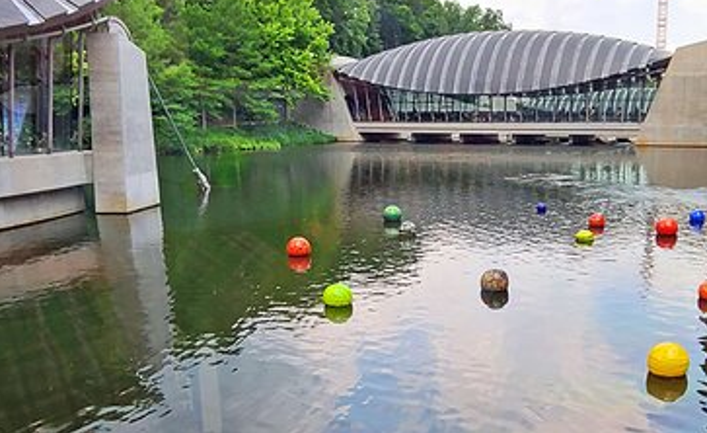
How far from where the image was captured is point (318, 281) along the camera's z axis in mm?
16257

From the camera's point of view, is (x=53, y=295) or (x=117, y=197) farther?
(x=117, y=197)

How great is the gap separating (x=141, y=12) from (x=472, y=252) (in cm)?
3279

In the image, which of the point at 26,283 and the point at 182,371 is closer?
the point at 182,371

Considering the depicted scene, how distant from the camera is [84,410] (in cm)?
972

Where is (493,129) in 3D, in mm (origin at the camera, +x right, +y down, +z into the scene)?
(14004, -8578, 67258)

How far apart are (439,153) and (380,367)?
4723 centimetres

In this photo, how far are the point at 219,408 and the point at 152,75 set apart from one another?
38849 millimetres

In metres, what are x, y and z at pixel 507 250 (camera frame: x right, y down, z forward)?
(4.40, 0.97, 19.26)

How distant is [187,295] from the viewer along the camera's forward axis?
600 inches

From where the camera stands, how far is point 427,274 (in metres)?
16.8

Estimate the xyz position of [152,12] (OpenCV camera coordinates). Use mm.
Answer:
(-13273, -13584, 46671)

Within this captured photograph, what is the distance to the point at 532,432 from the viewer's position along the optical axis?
8621 mm

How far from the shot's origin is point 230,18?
55640mm

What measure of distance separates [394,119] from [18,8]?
52.8 metres

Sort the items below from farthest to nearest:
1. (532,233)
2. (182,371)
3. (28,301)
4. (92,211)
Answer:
(92,211), (532,233), (28,301), (182,371)

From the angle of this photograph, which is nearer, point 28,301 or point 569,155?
point 28,301

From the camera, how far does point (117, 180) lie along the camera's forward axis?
80.9 ft

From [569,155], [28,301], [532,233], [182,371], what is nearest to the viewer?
[182,371]

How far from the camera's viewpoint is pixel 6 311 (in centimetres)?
1415

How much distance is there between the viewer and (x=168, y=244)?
20.5 metres

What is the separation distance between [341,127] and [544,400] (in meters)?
62.6

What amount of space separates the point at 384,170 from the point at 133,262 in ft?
85.8
